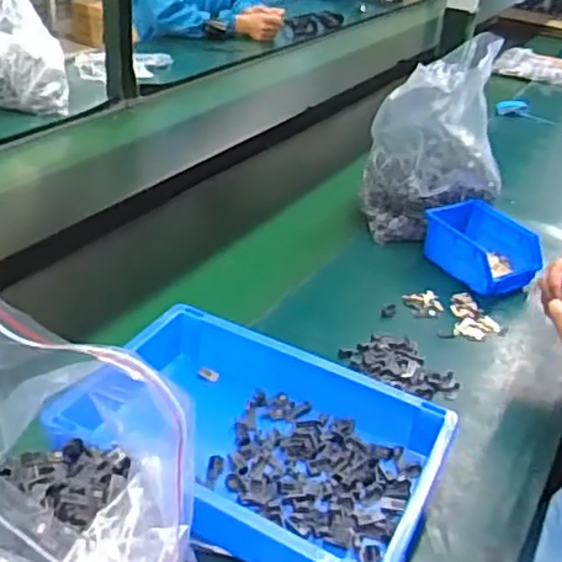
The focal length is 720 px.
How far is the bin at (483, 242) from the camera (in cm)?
102.7
